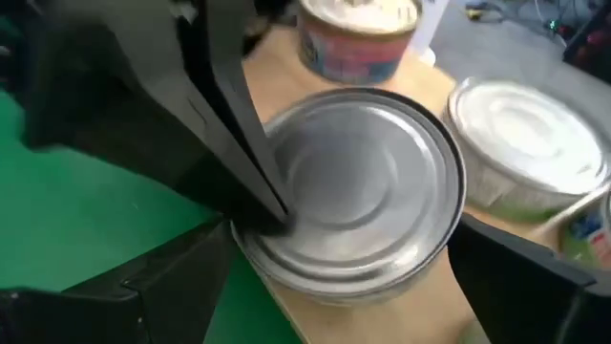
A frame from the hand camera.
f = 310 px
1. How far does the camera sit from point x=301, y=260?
Roughly 10.0 cm.
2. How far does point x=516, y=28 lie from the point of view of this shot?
Roughly 226.7 cm.
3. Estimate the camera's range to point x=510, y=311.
Roughly 7.5 cm.
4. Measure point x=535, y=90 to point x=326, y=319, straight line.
Roughly 17.7 cm.
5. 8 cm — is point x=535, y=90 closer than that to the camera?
No.
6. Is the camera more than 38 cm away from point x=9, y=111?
No.
